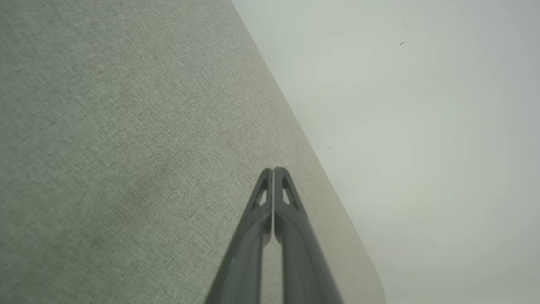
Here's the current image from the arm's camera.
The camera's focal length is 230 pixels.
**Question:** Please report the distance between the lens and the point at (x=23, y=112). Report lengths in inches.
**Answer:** 4.4 in.

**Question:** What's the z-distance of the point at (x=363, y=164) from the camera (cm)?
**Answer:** 66.1 cm.

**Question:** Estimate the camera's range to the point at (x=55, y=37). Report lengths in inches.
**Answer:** 5.4 in.

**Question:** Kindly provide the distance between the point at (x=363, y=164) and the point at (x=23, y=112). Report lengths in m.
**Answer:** 0.677 m.

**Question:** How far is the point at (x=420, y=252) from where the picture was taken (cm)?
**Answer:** 75.2 cm.

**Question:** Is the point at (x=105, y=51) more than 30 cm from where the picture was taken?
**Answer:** No.

